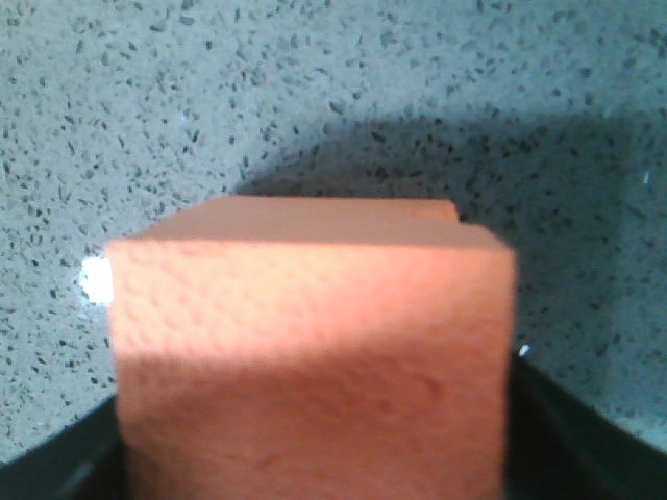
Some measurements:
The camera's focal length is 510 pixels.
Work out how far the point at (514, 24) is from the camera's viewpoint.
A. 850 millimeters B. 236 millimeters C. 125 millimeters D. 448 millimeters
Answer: C.
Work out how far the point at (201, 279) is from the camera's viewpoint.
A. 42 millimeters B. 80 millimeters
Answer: B.
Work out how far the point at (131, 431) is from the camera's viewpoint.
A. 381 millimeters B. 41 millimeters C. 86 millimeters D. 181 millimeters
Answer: C.
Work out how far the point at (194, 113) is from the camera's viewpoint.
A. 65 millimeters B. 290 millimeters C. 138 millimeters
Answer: C.
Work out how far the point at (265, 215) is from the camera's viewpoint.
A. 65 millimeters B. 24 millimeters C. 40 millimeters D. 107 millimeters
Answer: D.
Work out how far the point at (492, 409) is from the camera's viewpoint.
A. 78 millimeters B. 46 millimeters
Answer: A.
